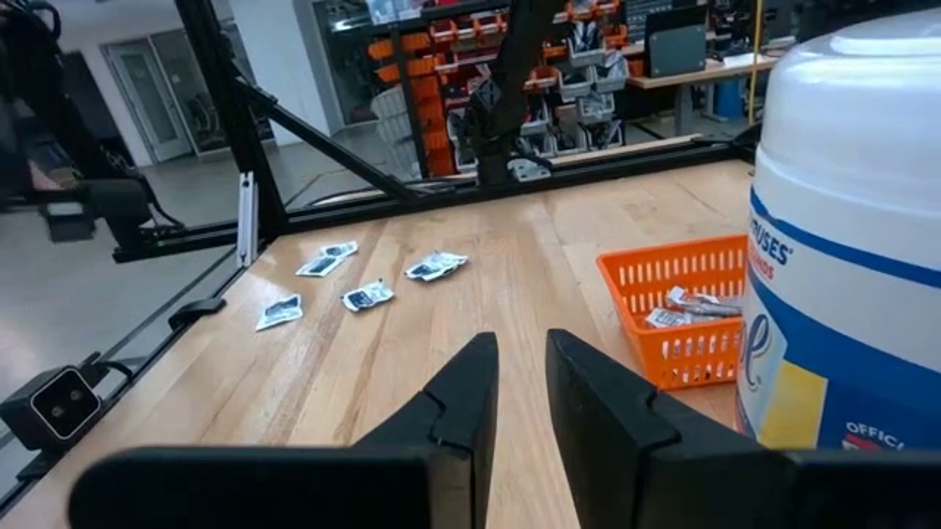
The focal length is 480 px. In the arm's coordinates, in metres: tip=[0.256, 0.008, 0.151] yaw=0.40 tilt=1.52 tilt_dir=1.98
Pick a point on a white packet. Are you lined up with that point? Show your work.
White packet: pixel (374, 293)
Going straight down, the gripper lands: below the picture
Offset right in the picture: about -0.145 m
Offset up in the picture: about 0.362 m
Picture right, in the arm's axes = (cos(yaw), sin(yaw)) = (cos(0.40), sin(0.40)) = (0.921, 0.389)
Picture up, in the arm's axes = (-sin(yaw), cos(yaw)) = (-0.389, 0.921)
Move = offset right * picture right + offset up * picture up = -0.145 * (0.921, 0.389) + 0.362 * (-0.389, 0.921) = (-0.274, 0.277) m
New position = tip + move = (0.256, 0.008) + (-0.274, 0.277) = (-0.018, 0.285) m
Distance to move = sqrt((-0.274)^2 + 0.277^2) = 0.390 m
Lined up (within 0.02 m)? 0.390 >= 0.02, so no
